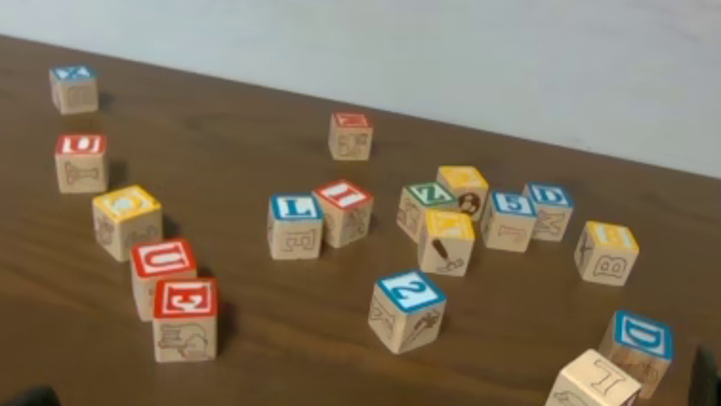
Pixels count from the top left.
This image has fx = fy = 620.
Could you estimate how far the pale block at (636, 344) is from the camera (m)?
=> 0.329
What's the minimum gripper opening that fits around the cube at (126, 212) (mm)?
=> 38
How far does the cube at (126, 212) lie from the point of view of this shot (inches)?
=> 14.2
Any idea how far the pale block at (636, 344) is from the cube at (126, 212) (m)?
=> 0.294
